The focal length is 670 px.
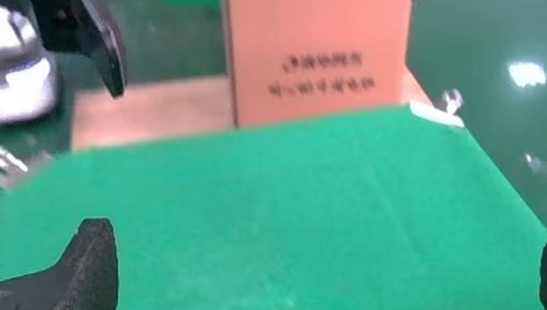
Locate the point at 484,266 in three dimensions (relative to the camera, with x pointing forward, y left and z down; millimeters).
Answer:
(682, -219, 116)

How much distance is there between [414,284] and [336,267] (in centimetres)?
8.1

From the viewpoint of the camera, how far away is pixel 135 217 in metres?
0.758

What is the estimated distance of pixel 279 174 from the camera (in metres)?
0.813

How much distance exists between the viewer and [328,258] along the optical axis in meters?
0.696

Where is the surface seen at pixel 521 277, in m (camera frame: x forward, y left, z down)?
(0.667, -0.253, 0.124)

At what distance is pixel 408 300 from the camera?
646 mm

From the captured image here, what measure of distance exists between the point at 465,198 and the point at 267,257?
244 millimetres

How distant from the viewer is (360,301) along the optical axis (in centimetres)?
64.8

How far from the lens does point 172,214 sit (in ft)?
2.491

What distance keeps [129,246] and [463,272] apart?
353 millimetres

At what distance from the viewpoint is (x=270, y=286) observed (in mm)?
666

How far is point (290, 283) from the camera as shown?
2.200ft

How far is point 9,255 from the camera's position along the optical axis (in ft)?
2.332

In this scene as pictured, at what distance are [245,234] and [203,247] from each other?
0.049 meters

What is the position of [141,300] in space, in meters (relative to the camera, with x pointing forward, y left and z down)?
(0.656, 0.130, 0.144)
